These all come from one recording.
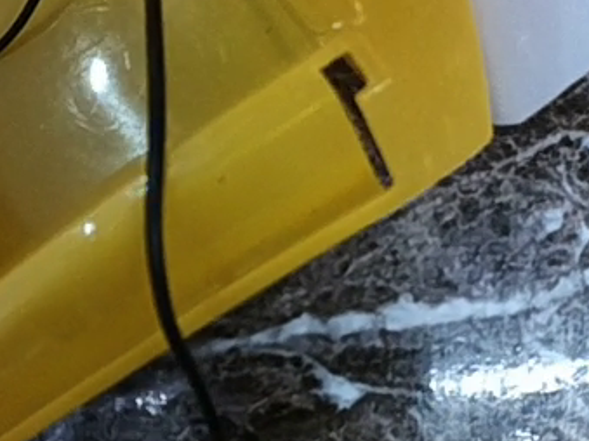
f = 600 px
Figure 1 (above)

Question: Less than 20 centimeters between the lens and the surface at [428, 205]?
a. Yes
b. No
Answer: a

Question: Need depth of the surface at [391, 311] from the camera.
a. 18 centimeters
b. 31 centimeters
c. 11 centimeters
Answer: c

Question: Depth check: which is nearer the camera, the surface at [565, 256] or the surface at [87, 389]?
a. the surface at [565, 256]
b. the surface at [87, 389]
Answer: b

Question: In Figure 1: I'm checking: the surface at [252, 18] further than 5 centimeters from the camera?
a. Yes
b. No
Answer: a

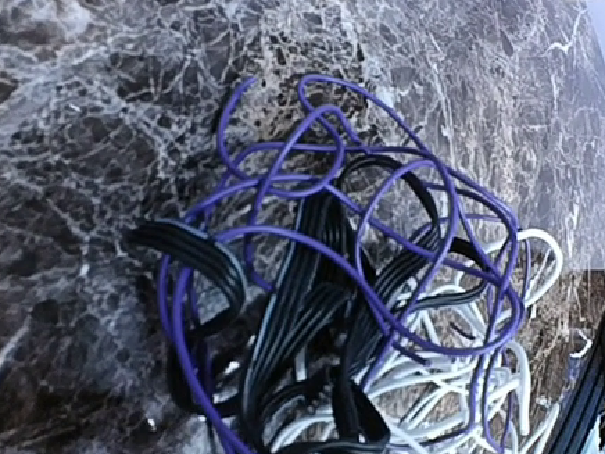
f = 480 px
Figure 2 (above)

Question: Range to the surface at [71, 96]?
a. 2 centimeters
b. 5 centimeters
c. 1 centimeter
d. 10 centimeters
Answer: d

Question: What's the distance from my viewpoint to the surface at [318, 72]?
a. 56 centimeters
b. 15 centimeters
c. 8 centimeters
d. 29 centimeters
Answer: b

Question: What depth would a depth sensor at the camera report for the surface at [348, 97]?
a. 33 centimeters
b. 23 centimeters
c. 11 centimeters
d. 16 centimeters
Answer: d

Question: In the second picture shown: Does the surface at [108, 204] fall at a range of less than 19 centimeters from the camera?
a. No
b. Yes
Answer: b

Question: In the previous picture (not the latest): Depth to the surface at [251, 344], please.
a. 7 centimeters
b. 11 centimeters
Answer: b

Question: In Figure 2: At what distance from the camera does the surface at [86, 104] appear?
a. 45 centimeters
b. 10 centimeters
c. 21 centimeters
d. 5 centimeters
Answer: b

